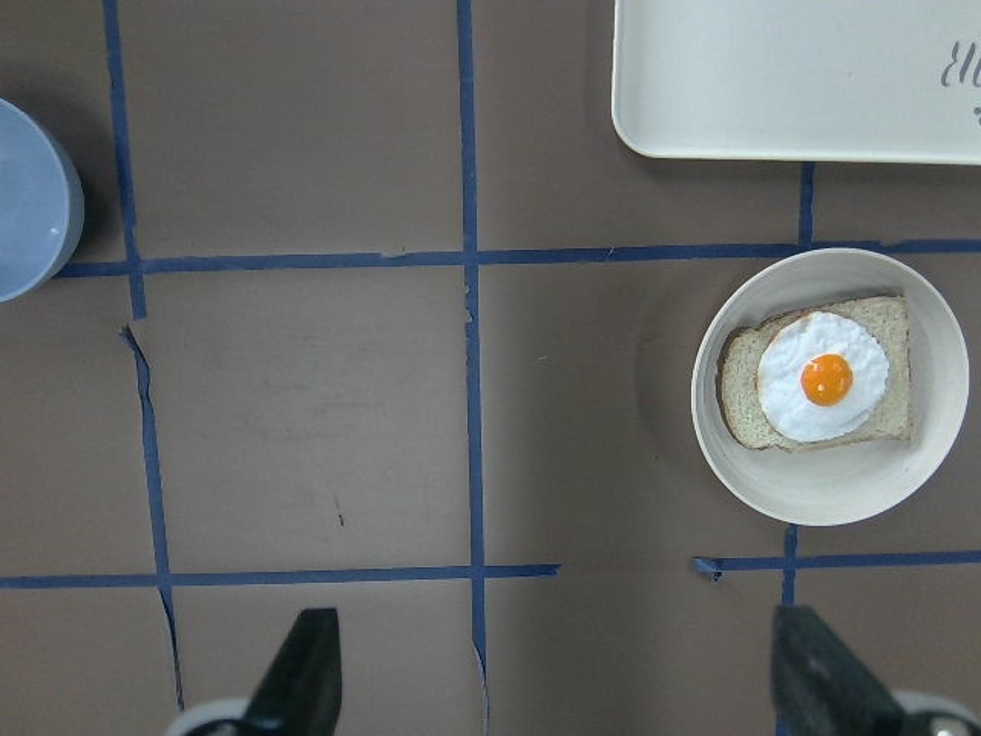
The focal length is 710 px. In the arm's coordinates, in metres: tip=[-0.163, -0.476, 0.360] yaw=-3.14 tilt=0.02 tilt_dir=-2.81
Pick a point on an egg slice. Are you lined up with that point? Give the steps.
Egg slice: pixel (822, 374)
Where the gripper would land: (506, 395)
Offset right in the image: about 0.220 m
Offset up in the image: about 0.015 m
Image right, in the arm's axes = (cos(yaw), sin(yaw)) = (cos(-3.14), sin(-3.14)) = (-1.000, -0.002)
Image up, in the arm's axes = (-sin(yaw), cos(yaw)) = (0.002, -1.000)
Move = offset right * image right + offset up * image up = 0.220 * (-1.000, -0.002) + 0.015 * (0.002, -1.000) = (-0.220, -0.015) m
Target = tip + move = (-0.163, -0.476) + (-0.220, -0.015) = (-0.383, -0.491) m
Distance to move = sqrt((-0.220)^2 + (-0.015)^2) = 0.221 m
Lined up (within 0.02 m)? 0.221 >= 0.02, so no
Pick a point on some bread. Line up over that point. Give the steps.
Bread: pixel (880, 315)
Where the gripper would land: (506, 395)
Offset right in the image: about 0.265 m
Offset up in the image: about 0.055 m
Image right, in the arm's axes = (cos(yaw), sin(yaw)) = (cos(-3.14), sin(-3.14)) = (-1.000, -0.002)
Image up, in the arm's axes = (-sin(yaw), cos(yaw)) = (0.002, -1.000)
Move = offset right * image right + offset up * image up = 0.265 * (-1.000, -0.002) + 0.055 * (0.002, -1.000) = (-0.265, -0.056) m
Target = tip + move = (-0.163, -0.476) + (-0.265, -0.056) = (-0.428, -0.532) m
Distance to move = sqrt((-0.265)^2 + (-0.056)^2) = 0.271 m
Already lined up (within 0.02 m)? 0.271 >= 0.02, so no
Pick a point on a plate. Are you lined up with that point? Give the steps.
Plate: pixel (846, 483)
Where the gripper would land: (506, 395)
Offset right in the image: about 0.253 m
Offset up in the image: about -0.071 m
Image right, in the arm's axes = (cos(yaw), sin(yaw)) = (cos(-3.14), sin(-3.14)) = (-1.000, -0.002)
Image up, in the arm's axes = (-sin(yaw), cos(yaw)) = (0.002, -1.000)
Move = offset right * image right + offset up * image up = 0.253 * (-1.000, -0.002) + (-0.071) * (0.002, -1.000) = (-0.253, 0.070) m
Target = tip + move = (-0.163, -0.476) + (-0.253, 0.070) = (-0.416, -0.406) m
Distance to move = sqrt((-0.253)^2 + 0.070^2) = 0.263 m
Lined up (within 0.02 m)? 0.263 >= 0.02, so no
